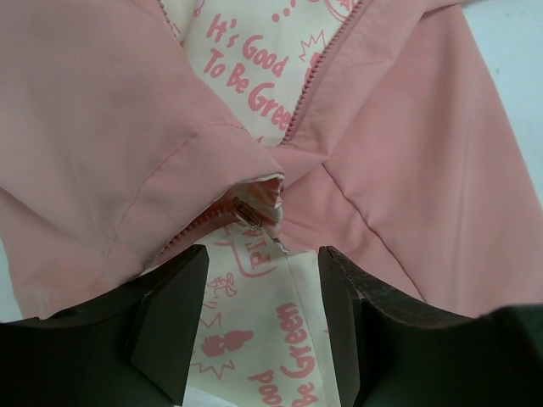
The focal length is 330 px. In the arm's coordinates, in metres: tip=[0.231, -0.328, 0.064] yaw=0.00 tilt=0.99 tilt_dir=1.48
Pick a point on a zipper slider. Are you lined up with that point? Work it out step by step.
Zipper slider: pixel (249, 214)
Going straight down, the gripper lands at: (255, 243)
Error right in the picture ≈ -0.004 m
Error up in the picture ≈ 0.015 m
Picture right, in the arm's axes = (cos(yaw), sin(yaw)) = (cos(0.00), sin(0.00)) = (1.000, 0.000)
Picture up, in the arm's axes = (-sin(yaw), cos(yaw)) = (0.000, 1.000)
Move = error right × picture right + error up × picture up = -0.004 × (1.000, 0.000) + 0.015 × (0.000, 1.000) = (-0.004, 0.015) m
New position = tip + move = (0.231, -0.328) + (-0.004, 0.015) = (0.227, -0.313) m
Length of the move = √((-0.004)² + 0.015²) = 0.016 m
Lined up (within 0.02 m)? 0.016 < 0.02, so yes
